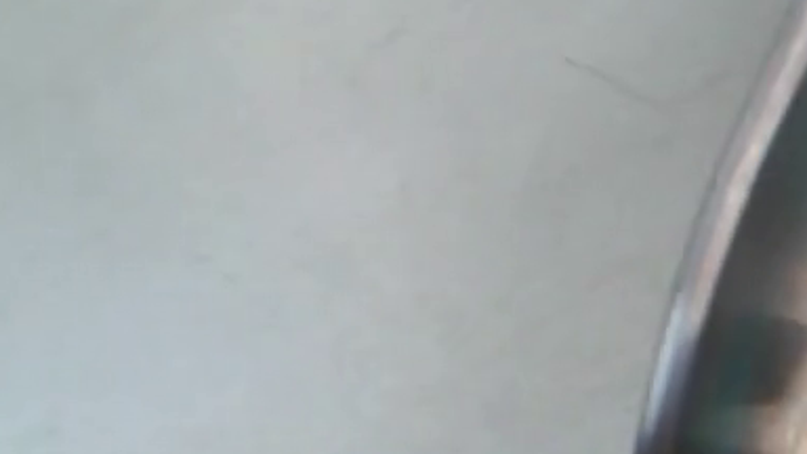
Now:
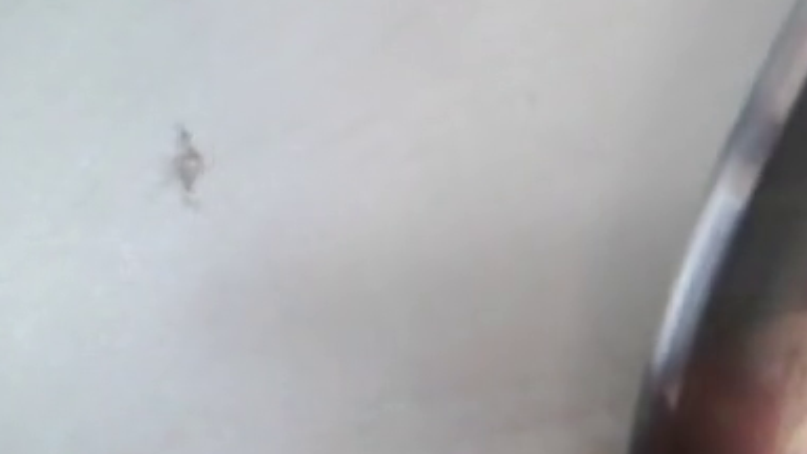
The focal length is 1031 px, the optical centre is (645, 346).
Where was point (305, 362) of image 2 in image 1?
out of view
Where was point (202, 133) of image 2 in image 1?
out of view
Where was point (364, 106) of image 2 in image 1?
out of view
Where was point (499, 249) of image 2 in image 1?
out of view
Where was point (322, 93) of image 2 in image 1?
out of view
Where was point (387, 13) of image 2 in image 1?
out of view
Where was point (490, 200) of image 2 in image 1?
out of view
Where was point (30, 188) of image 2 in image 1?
out of view
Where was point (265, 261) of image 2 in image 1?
out of view
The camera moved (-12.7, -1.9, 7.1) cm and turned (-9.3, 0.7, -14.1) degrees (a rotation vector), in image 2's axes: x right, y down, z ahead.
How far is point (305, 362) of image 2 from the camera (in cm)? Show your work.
Same point in image 1: out of view, so can't triangulate
Depth ≈ 12.1 cm
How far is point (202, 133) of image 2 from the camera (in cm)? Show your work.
Same point in image 1: out of view, so can't triangulate
Depth ≈ 11.1 cm
